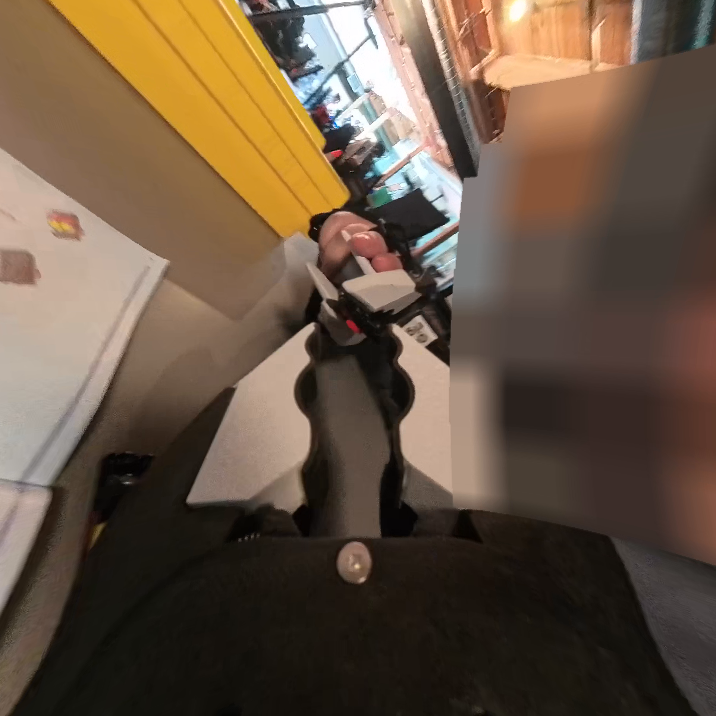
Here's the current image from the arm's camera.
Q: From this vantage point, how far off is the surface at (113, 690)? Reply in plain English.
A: The depth of the surface at (113, 690) is 3.8cm.
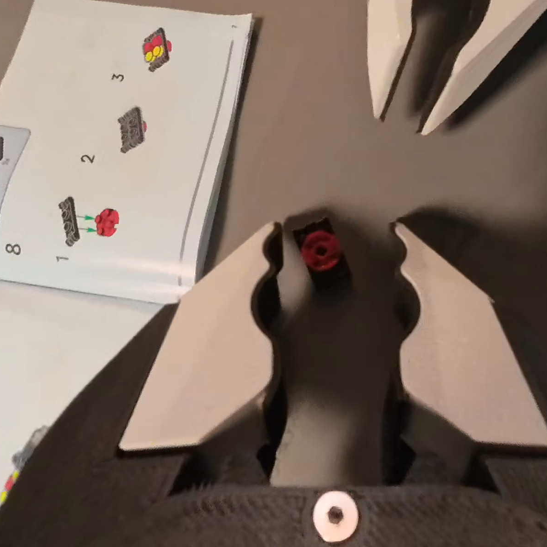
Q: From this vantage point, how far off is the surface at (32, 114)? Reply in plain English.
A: The depth of the surface at (32, 114) is 18.1cm.
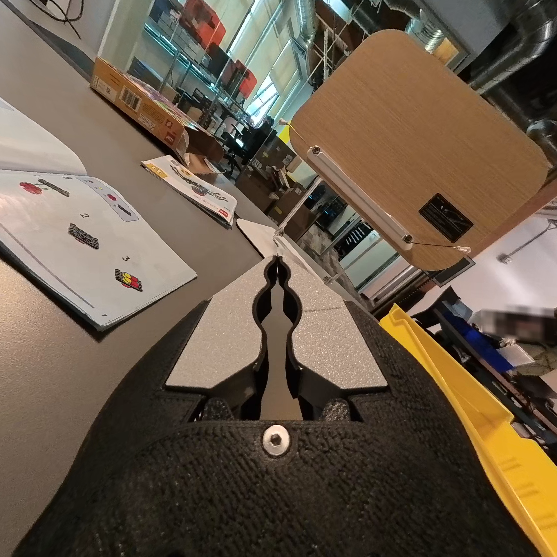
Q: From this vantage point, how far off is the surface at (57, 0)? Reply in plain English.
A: The depth of the surface at (57, 0) is 222.9cm.
